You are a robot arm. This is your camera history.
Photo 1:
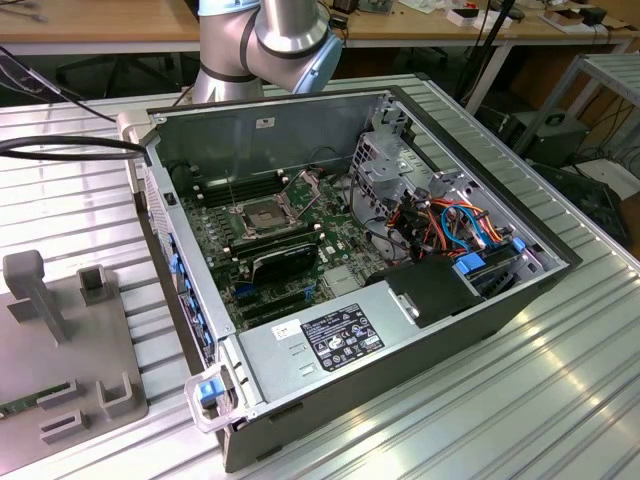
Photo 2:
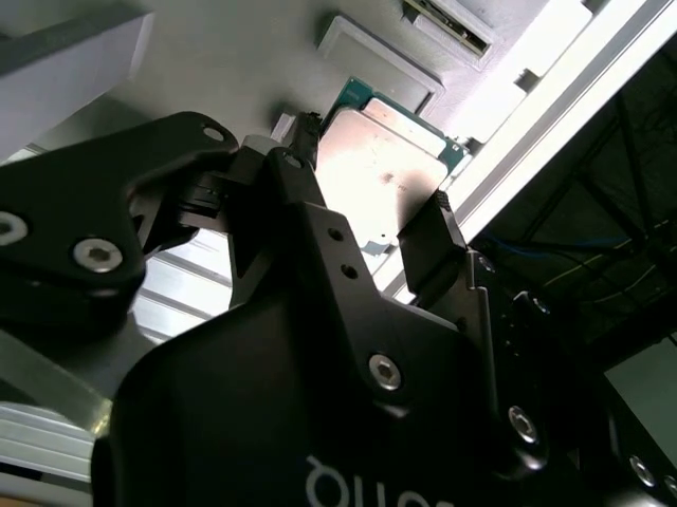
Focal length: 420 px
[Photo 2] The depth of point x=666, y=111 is 103.3 cm.
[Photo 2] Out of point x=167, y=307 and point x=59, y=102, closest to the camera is point x=59, y=102.
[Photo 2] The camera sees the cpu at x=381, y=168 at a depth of 14.3 cm.
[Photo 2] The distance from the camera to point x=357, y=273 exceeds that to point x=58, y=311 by 2.5 cm.
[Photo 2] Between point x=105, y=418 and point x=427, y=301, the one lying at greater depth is point x=427, y=301.
